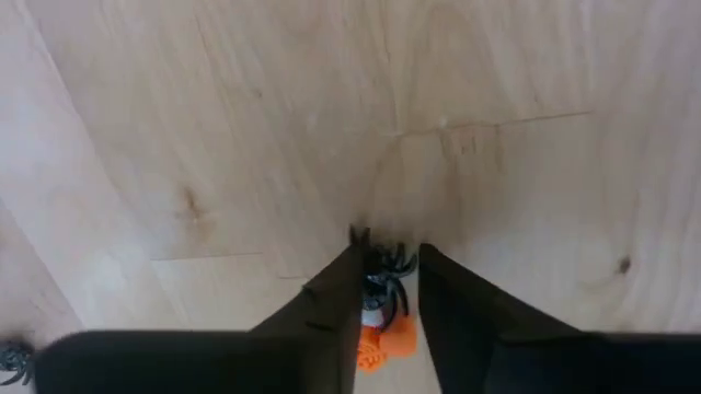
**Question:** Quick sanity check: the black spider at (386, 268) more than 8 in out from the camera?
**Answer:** no

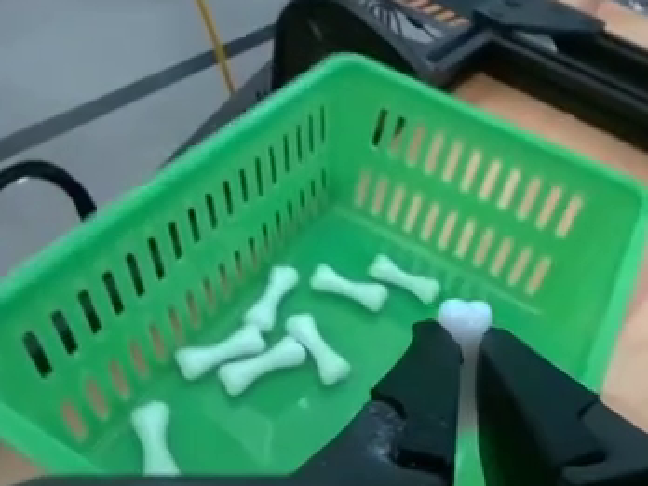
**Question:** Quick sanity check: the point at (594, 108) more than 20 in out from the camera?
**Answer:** no

